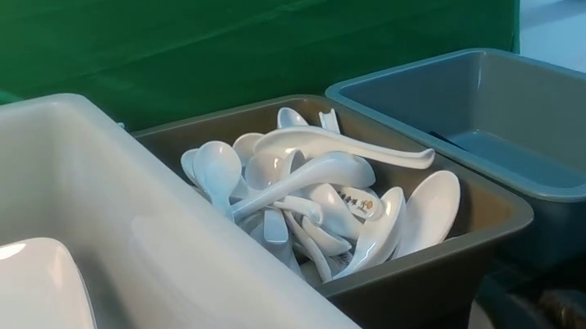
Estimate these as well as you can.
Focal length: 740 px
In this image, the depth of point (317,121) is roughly 28 in.
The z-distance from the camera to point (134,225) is 19 in.
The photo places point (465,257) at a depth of 20 in.
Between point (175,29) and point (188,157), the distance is 5 in.
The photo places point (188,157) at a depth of 25 in.
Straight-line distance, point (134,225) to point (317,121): 11 in.
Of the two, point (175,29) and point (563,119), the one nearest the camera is point (175,29).
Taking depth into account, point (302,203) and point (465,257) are 5 in apart.
